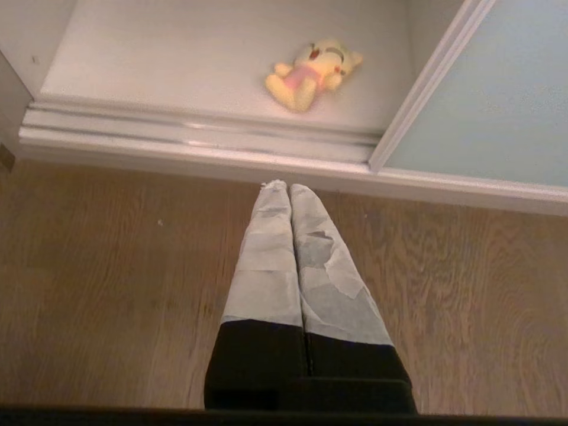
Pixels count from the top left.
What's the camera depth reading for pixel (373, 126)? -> 77.8 centimeters
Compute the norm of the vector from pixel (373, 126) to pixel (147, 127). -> 44.7 centimeters
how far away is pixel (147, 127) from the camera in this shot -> 71.8 centimeters
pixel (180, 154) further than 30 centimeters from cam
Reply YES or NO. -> YES
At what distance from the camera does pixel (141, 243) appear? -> 70.2 centimeters
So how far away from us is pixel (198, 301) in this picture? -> 67.5 centimeters
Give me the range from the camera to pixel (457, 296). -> 75.1 centimeters
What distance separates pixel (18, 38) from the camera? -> 63.4 centimeters
